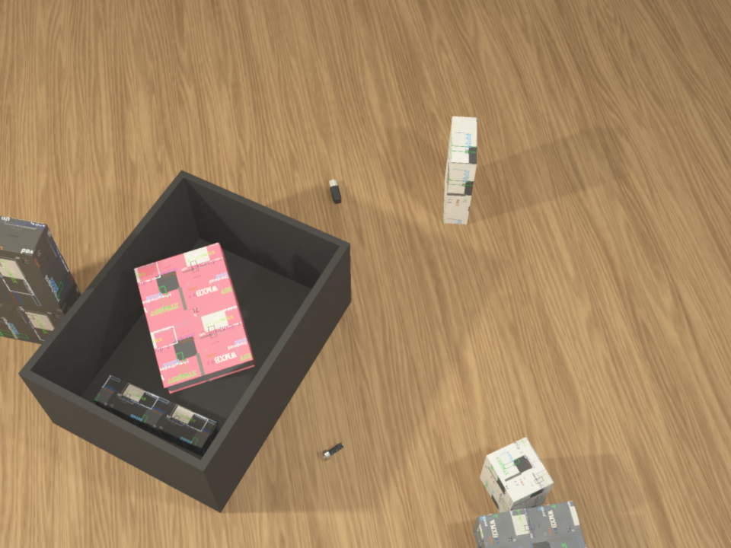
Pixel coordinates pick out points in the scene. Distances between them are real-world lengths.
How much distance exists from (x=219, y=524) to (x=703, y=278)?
0.88 meters

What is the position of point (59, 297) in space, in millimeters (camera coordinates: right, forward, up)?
(-443, 1343, -34)

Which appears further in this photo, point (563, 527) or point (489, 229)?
point (489, 229)

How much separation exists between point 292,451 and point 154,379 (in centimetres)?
24.9

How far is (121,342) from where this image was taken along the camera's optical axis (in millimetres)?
1478

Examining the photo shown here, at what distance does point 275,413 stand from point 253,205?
31.8 cm

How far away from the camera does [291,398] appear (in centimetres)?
142.9

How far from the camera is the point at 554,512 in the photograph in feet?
4.16

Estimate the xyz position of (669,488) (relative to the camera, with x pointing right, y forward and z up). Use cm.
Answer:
(44.5, 135.5, -31.3)

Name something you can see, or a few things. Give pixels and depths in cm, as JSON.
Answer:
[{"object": "bolt", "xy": [332, 451], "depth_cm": 137.2}, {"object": "plug", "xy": [335, 192], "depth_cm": 162.5}]

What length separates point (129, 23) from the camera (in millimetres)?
1871

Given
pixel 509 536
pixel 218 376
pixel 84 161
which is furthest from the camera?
pixel 84 161

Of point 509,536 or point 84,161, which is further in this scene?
point 84,161

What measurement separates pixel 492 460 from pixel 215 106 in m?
0.87

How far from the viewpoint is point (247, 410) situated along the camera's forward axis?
1.25 metres

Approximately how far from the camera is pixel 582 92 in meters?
1.77

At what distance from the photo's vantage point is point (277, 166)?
1.68 meters

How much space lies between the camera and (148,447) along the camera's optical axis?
4.054 ft
